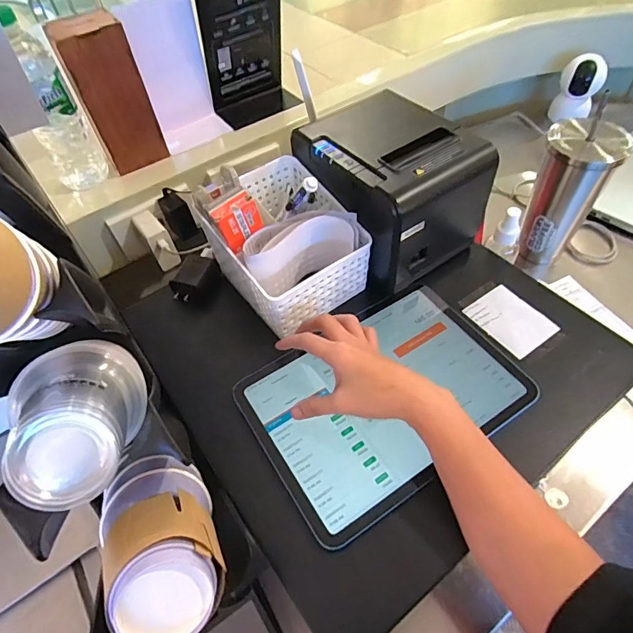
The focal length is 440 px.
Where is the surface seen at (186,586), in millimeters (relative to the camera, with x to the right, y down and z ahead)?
(-84, 174, 281)

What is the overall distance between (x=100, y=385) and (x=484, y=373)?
33.7 centimetres

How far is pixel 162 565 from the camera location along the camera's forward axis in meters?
0.28

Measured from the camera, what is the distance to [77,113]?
54.2 centimetres

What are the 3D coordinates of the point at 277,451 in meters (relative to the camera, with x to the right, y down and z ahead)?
(-0.035, 0.122, 0.394)

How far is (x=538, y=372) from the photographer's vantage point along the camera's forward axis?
1.420 feet

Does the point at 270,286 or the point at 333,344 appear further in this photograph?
the point at 270,286

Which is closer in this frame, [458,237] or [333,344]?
[333,344]

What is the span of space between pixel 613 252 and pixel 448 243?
0.34 metres

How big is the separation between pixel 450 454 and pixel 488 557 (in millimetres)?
78

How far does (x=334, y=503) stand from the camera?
36.5cm

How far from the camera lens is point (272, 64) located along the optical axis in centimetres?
67.3

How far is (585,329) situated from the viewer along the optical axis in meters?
0.46

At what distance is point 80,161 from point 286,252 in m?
0.32

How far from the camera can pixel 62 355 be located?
34.1 cm

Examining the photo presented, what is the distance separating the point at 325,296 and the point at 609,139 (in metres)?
0.39

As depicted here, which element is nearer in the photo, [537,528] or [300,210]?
[537,528]

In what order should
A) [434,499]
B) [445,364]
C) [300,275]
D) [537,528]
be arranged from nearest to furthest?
[537,528], [434,499], [445,364], [300,275]

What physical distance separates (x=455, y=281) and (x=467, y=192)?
0.10m

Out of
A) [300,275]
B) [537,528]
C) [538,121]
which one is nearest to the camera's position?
[537,528]

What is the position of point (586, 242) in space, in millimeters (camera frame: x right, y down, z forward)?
(437, -120, 706)

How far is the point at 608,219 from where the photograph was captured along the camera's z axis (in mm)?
695

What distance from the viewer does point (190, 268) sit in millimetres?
520
